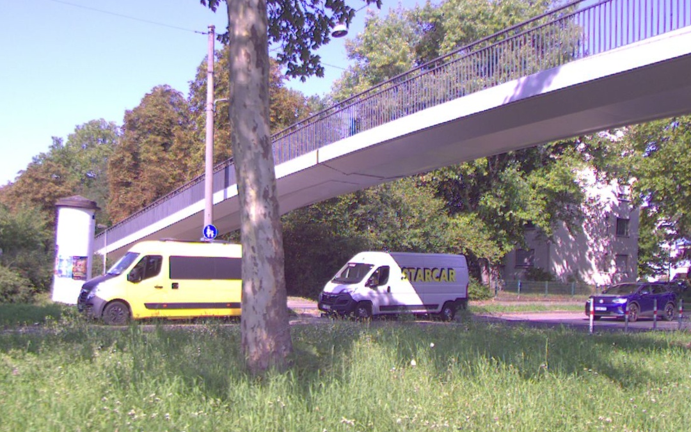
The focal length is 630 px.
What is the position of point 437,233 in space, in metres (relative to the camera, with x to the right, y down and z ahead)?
(4.74, 0.94, 33.07)

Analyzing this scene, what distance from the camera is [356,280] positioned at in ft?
72.3

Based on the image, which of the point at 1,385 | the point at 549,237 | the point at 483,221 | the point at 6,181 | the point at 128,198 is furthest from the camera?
the point at 6,181

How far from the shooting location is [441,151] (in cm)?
1995

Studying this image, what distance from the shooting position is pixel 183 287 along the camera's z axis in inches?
725

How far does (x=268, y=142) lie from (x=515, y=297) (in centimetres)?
3353

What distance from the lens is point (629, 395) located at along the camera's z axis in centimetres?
582

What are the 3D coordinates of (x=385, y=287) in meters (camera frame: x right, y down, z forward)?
(1.42, 2.48, 22.59)

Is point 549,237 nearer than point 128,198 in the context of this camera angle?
Yes

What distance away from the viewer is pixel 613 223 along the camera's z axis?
2091 inches

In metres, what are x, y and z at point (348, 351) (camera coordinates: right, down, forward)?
(0.03, 1.40, 6.72)

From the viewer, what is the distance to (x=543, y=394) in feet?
18.5

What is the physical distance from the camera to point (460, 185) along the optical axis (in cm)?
3867

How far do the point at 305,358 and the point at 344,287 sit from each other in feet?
53.4

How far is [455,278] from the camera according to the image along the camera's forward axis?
24671 millimetres

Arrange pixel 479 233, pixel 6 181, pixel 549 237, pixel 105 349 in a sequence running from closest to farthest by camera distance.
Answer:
pixel 105 349, pixel 479 233, pixel 549 237, pixel 6 181

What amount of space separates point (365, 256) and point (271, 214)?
17367 millimetres

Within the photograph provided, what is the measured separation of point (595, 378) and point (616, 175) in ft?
136

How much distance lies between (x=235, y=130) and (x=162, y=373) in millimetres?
2085

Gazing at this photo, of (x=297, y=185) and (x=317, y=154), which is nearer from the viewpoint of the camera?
(x=317, y=154)

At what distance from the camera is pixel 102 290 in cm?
1712

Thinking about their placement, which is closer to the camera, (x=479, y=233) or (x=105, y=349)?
(x=105, y=349)

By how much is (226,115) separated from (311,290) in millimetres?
24635
